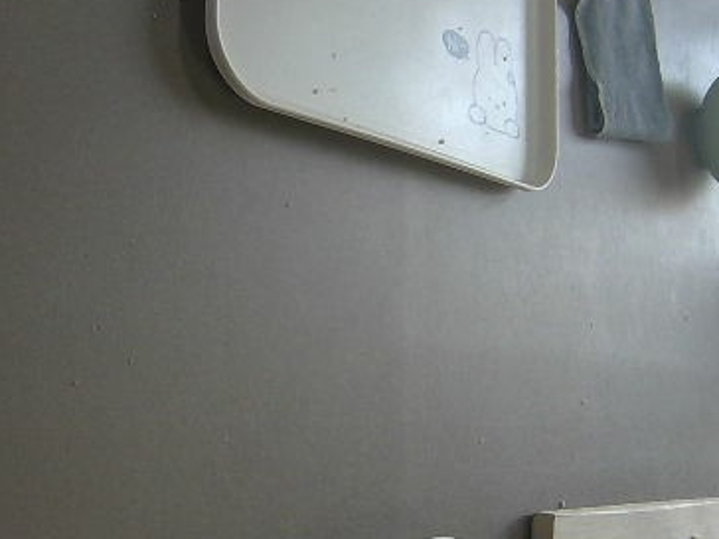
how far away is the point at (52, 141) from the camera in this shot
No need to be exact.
Around 13 in.
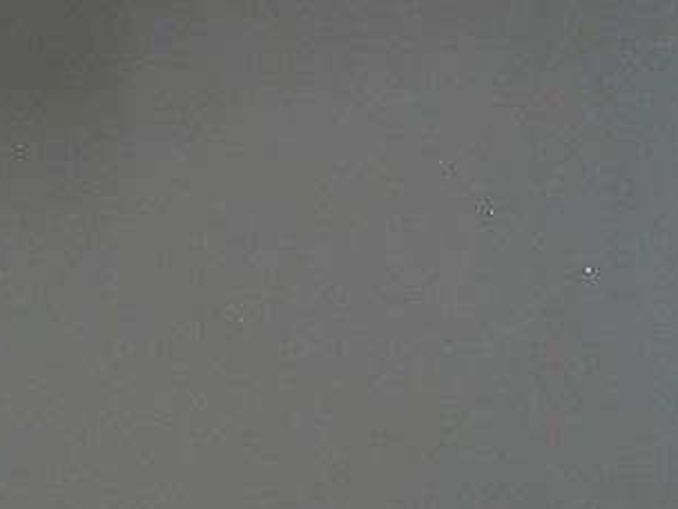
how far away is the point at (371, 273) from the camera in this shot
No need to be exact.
Around 15 in.
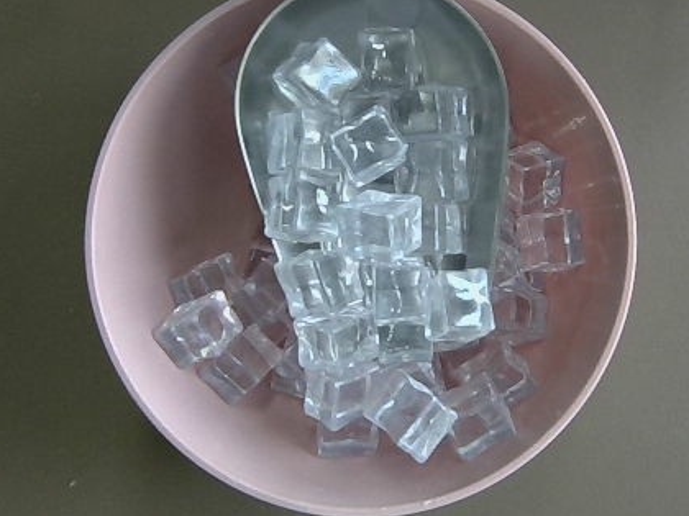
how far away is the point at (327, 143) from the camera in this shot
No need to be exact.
Around 11 in.
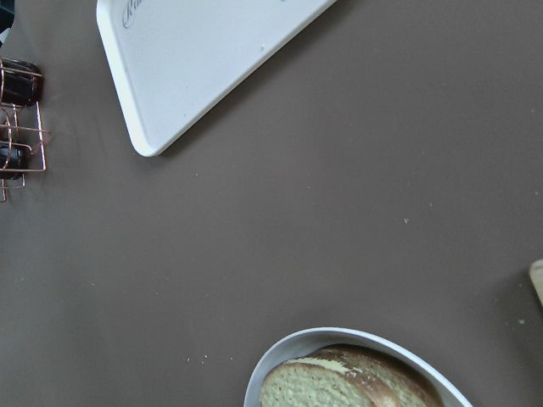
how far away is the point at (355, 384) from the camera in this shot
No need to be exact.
Around 9 in.
